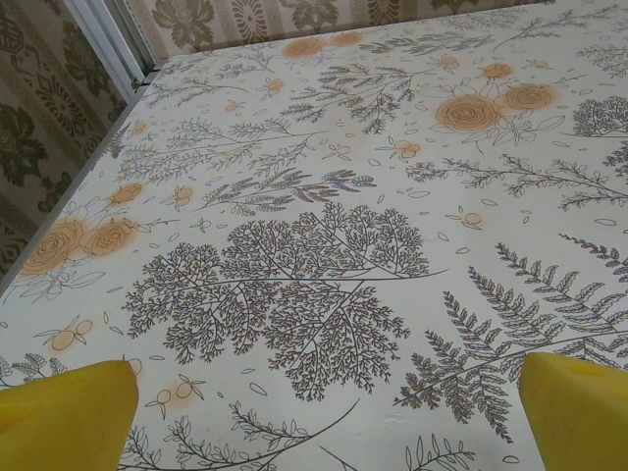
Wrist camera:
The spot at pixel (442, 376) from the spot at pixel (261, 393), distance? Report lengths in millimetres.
approx 73 millimetres
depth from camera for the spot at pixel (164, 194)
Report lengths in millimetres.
About 253 millimetres from the camera.
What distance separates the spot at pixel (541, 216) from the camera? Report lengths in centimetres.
The camera is 18.8 centimetres from the spot at pixel (541, 216).
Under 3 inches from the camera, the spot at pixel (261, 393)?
No.
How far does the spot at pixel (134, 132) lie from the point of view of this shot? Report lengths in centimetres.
31.2 centimetres.
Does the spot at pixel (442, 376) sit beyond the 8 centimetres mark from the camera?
Yes.
